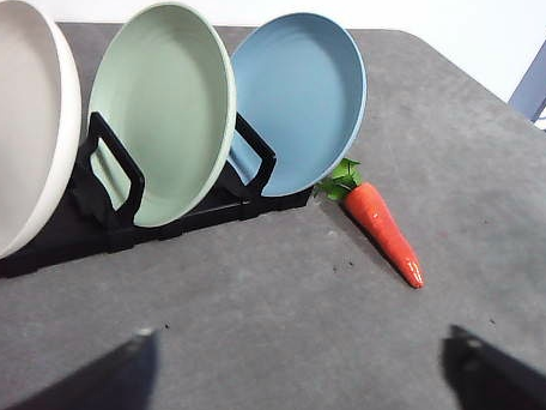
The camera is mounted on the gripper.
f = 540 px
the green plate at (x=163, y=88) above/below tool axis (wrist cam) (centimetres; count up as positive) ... +2
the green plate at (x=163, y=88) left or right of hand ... left
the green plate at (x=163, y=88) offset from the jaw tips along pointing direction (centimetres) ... 42
